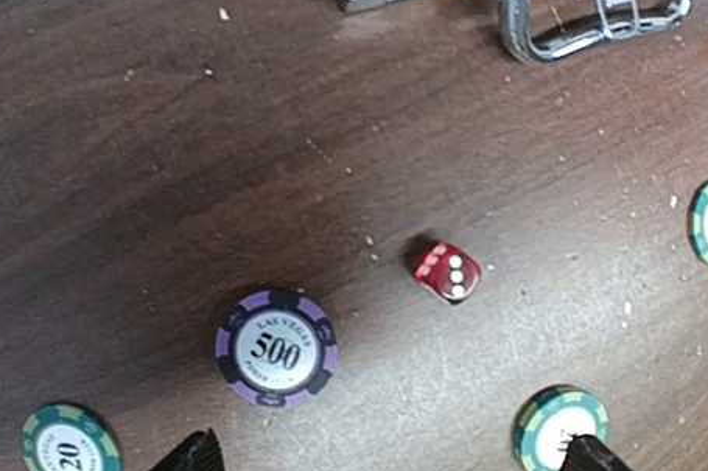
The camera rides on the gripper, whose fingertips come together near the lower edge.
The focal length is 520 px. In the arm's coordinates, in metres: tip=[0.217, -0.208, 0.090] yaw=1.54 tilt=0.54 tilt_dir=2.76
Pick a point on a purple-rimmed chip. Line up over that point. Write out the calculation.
Purple-rimmed chip: pixel (274, 344)
Where the gripper would land: (344, 368)
Gap right in the picture ≈ -0.023 m
Gap up in the picture ≈ 0.010 m
Picture right, in the arm's axes = (cos(yaw), sin(yaw)) = (cos(1.54), sin(1.54)) = (0.031, 1.000)
Picture up, in the arm's axes = (-sin(yaw), cos(yaw)) = (-1.000, 0.031)
Move = gap right × picture right + gap up × picture up = -0.023 × (0.031, 1.000) + 0.010 × (-1.000, 0.031) = (-0.011, -0.023) m
New position = tip + move = (0.217, -0.208) + (-0.011, -0.023) = (0.206, -0.231) m
Distance to move = √((-0.011)² + (-0.023)²) = 0.025 m
Lined up before the move (within 0.02 m)? 0.025 ≥ 0.02, so no
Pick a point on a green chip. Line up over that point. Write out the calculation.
Green chip: pixel (70, 453)
Where the gripper would land: (344, 368)
Gap right in the picture ≈ -0.101 m
Gap up in the picture ≈ -0.035 m
Picture right, in the arm's axes = (cos(yaw), sin(yaw)) = (cos(1.54), sin(1.54)) = (0.031, 1.000)
Picture up, in the arm's axes = (-sin(yaw), cos(yaw)) = (-1.000, 0.031)
Move = gap right × picture right + gap up × picture up = -0.101 × (0.031, 1.000) + (-0.035) × (-1.000, 0.031) = (0.032, -0.102) m
New position = tip + move = (0.217, -0.208) + (0.032, -0.102) = (0.249, -0.310) m
Distance to move = √(0.032² + (-0.102)²) = 0.107 m
Lined up before the move (within 0.02 m)? 0.107 ≥ 0.02, so no
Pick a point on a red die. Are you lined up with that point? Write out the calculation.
Red die: pixel (447, 269)
Where the gripper would land: (344, 368)
Gap right in the picture ≈ 0.032 m
Gap up in the picture ≈ 0.035 m
Picture right, in the arm's axes = (cos(yaw), sin(yaw)) = (cos(1.54), sin(1.54)) = (0.031, 1.000)
Picture up, in the arm's axes = (-sin(yaw), cos(yaw)) = (-1.000, 0.031)
Move = gap right × picture right + gap up × picture up = 0.032 × (0.031, 1.000) + 0.035 × (-1.000, 0.031) = (-0.034, 0.033) m
New position = tip + move = (0.217, -0.208) + (-0.034, 0.033) = (0.183, -0.175) m
Distance to move = √((-0.034)² + 0.033²) = 0.047 m
Lined up (within 0.02 m)? 0.047 ≥ 0.02, so no
